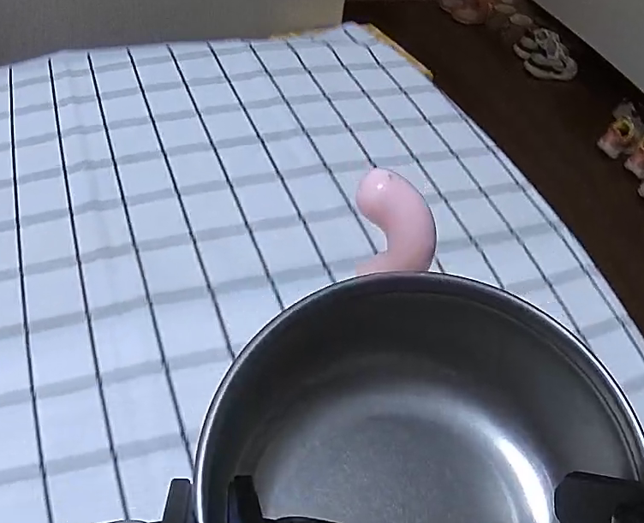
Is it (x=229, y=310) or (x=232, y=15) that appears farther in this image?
(x=232, y=15)

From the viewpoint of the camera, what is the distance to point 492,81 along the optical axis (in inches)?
83.64

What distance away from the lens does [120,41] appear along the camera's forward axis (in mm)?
1184

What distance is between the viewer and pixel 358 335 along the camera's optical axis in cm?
17.4

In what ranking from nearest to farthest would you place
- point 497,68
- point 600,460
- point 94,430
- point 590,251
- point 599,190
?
1. point 600,460
2. point 94,430
3. point 590,251
4. point 599,190
5. point 497,68

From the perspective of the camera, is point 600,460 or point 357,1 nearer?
point 600,460

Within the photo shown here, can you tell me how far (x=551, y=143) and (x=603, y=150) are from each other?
198 millimetres

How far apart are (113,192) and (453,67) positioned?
192.2cm

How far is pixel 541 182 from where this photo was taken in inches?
69.33

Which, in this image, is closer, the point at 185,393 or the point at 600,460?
the point at 600,460

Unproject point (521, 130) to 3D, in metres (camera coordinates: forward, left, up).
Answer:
(1.935, -0.637, 0.419)

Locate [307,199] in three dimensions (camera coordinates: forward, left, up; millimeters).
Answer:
(450, 9, 43)

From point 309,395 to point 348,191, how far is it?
0.998 ft

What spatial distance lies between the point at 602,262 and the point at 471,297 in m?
1.571

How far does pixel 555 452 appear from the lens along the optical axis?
17.5 cm

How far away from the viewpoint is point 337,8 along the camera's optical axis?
133.8cm

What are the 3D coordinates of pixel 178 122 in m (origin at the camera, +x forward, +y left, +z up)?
(0.494, 0.111, 0.112)

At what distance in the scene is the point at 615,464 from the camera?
0.522 feet

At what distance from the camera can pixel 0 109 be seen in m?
0.487

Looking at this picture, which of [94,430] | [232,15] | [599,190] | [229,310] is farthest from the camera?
[599,190]

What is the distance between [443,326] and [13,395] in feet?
0.812

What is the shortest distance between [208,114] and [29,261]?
7.86 inches

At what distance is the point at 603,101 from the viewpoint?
2.186 meters
